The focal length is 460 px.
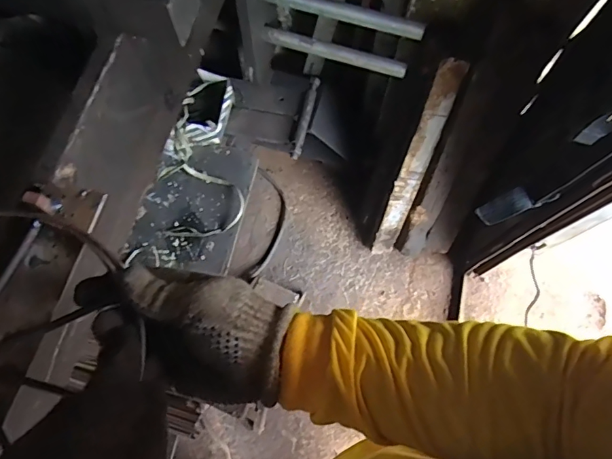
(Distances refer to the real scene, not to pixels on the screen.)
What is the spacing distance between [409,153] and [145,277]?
31.36 inches

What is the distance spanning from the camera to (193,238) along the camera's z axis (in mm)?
942

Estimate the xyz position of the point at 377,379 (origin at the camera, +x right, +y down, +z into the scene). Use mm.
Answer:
(47, 99, 302)

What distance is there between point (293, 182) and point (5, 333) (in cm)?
110.1

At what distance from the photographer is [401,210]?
116.8 cm

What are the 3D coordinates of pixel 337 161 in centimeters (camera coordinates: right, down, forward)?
(9.3, -19.8, 133.3)

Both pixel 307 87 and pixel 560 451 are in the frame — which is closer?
pixel 560 451

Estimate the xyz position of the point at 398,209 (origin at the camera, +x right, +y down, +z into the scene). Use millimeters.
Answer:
(235, -51, 1166)

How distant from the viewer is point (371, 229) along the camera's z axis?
1.27 meters

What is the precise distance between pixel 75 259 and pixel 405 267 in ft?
3.55

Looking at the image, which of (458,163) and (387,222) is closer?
(458,163)

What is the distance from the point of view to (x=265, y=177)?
1420 mm

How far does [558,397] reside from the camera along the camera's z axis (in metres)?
0.27

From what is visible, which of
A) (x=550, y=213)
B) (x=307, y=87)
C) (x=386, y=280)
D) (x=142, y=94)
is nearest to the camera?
(x=142, y=94)

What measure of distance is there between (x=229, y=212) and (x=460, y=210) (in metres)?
0.58

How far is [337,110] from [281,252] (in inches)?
17.10

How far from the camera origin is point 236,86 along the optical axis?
1025mm

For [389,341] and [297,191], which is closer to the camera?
[389,341]

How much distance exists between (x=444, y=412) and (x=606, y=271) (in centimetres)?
125.9

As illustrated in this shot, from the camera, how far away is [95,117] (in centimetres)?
40.9

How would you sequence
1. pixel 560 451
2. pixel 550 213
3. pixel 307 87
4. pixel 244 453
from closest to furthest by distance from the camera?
1. pixel 560 451
2. pixel 550 213
3. pixel 307 87
4. pixel 244 453

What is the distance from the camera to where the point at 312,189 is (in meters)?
1.40

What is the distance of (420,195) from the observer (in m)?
1.13
